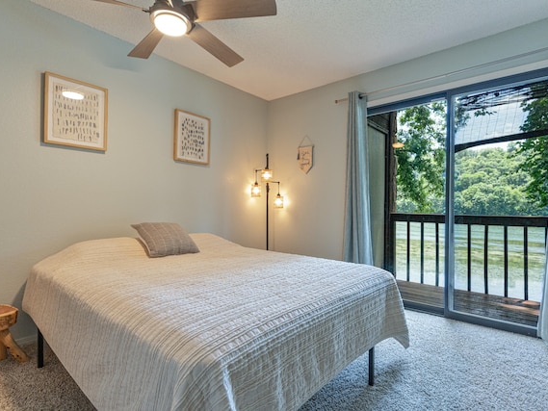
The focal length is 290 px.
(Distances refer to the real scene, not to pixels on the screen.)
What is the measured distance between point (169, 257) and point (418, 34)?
273 centimetres

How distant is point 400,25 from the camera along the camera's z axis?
233cm

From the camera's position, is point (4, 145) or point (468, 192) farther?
point (468, 192)

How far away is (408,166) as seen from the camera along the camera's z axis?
3.21 m

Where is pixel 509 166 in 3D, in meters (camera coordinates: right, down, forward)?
(2.07, -0.34, 2.53)

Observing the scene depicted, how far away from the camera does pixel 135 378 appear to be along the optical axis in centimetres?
99

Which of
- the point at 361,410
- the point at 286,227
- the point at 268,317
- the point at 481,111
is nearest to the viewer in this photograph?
the point at 268,317

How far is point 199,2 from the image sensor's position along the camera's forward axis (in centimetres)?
163

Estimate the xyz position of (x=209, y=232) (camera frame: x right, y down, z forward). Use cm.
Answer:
(-72, 30, 334)

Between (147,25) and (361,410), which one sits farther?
(147,25)

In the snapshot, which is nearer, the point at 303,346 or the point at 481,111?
the point at 303,346

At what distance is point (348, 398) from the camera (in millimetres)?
1581

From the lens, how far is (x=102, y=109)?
2.49 meters

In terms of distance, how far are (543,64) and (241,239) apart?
10.8 feet

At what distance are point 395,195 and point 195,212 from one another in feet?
7.41

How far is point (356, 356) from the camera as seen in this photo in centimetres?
149

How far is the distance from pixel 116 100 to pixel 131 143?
1.24ft

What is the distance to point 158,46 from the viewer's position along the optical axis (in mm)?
2723

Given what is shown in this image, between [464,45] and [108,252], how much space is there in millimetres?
3400

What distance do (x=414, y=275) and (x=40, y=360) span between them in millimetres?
3446

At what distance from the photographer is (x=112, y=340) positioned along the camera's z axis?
3.67 feet

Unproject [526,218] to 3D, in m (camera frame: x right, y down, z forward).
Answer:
(2.20, 0.11, 2.51)

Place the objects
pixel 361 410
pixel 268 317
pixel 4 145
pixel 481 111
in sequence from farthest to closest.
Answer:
pixel 481 111 > pixel 4 145 > pixel 361 410 > pixel 268 317
